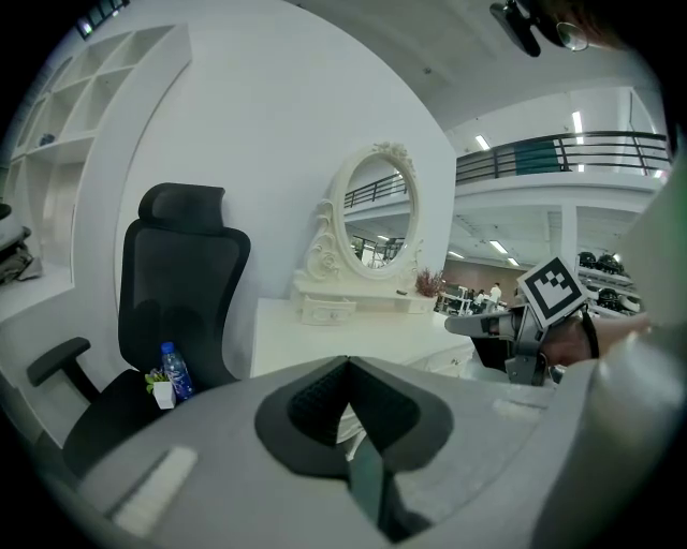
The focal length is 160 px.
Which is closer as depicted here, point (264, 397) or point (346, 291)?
point (264, 397)

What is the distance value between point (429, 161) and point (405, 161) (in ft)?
1.142

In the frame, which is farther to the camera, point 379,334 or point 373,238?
point 373,238

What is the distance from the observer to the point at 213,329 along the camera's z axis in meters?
0.418

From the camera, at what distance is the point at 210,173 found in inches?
18.13

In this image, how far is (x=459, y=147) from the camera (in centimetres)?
251.1

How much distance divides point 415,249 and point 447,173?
729 mm

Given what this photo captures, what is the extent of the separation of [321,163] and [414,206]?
0.546m

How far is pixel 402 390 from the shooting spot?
0.063 m

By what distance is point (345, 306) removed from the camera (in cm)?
49.8

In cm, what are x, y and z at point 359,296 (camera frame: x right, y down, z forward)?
(5.3, 7.8, 60.0)

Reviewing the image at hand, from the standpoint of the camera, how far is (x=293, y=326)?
0.434 m

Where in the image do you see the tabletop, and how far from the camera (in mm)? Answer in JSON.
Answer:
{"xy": [354, 338], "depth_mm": 445}

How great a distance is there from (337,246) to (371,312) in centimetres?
32.9

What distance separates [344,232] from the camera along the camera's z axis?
642 millimetres

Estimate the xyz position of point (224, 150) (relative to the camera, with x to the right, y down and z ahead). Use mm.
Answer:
(-479, -501, 461)

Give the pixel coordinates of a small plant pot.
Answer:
(162, 390)

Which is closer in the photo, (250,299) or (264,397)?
(264,397)

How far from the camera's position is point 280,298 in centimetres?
66.5
